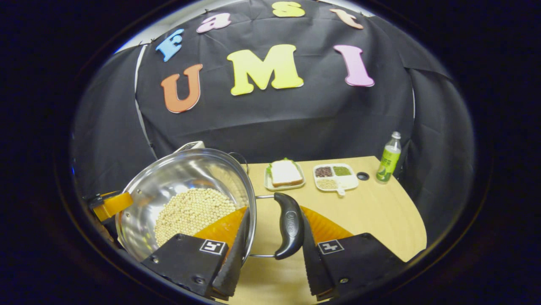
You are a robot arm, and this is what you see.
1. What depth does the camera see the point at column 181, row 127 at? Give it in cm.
64.9 cm.
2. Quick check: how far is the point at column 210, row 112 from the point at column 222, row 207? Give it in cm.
61.4 cm.
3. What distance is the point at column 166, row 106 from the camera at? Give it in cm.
57.9 cm.
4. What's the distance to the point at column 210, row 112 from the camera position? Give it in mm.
640 mm.
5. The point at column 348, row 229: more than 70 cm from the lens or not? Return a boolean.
False
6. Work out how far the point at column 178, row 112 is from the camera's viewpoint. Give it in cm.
61.1 cm.
